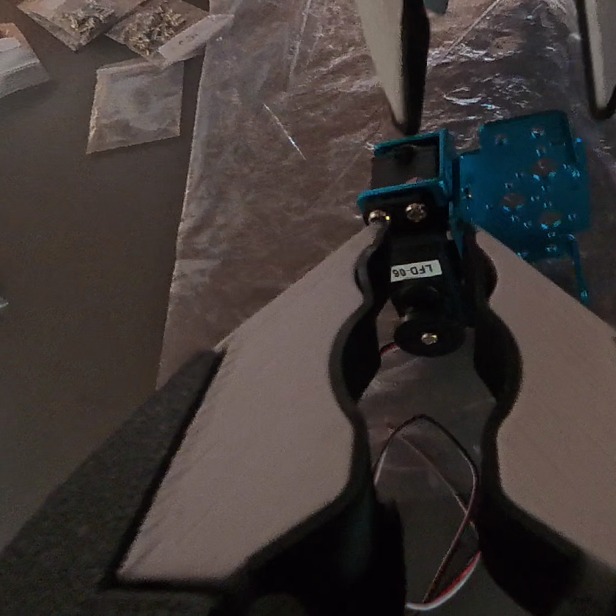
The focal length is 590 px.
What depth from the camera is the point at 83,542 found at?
2.91 inches

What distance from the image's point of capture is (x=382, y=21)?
5.48 inches

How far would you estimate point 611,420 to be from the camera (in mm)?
75

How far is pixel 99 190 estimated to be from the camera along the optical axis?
264 millimetres

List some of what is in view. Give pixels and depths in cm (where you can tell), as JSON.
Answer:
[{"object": "black servo", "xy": [418, 281], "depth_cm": 15.3}, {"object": "blue metal bracket", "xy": [525, 193], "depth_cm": 16.1}, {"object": "clear plastic sheet", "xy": [266, 132]}]

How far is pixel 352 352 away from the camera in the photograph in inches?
3.86

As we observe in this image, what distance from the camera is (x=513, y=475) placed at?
0.071 metres

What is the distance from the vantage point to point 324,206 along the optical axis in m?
0.229
